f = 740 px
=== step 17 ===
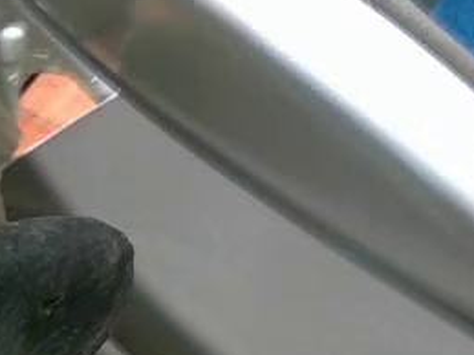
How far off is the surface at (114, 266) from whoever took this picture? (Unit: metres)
0.098 metres.
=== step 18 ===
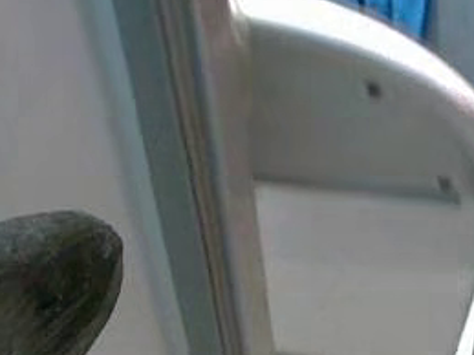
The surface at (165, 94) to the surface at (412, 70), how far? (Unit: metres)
0.127 metres.
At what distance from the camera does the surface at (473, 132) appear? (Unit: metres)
0.350 metres.
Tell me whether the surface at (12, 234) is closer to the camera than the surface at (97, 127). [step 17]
Yes.
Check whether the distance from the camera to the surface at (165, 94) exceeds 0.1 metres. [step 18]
Yes.
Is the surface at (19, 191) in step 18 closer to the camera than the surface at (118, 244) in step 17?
No.
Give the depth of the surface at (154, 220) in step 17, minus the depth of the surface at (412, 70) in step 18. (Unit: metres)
0.163 metres.
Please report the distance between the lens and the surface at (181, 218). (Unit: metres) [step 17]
0.496 metres.
